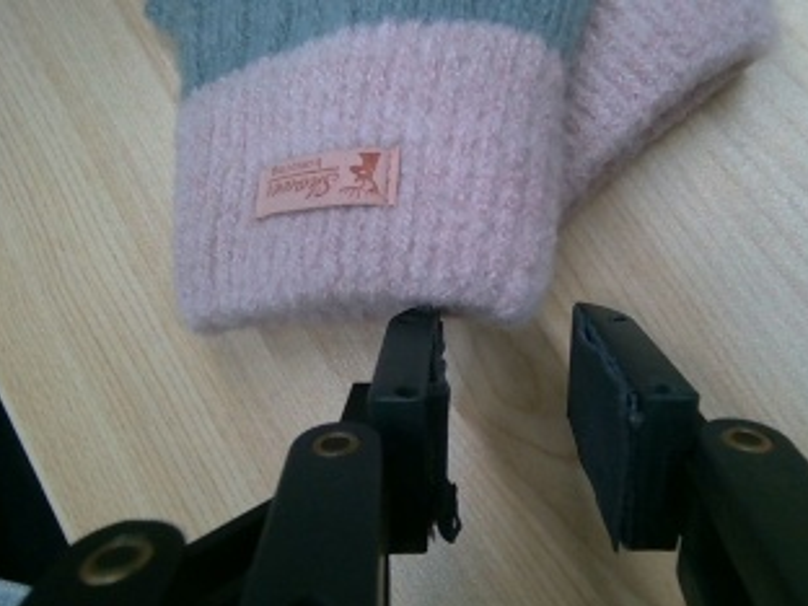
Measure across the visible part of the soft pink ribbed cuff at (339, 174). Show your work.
Actual span ≈ 8.2 cm
Opposite edges: (178, 179), (561, 169)
Span in the image = √((561 - 178)² + (179 - 169)²) = 383 px
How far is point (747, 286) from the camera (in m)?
0.114
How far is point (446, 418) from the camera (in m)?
0.077
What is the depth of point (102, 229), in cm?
14.5
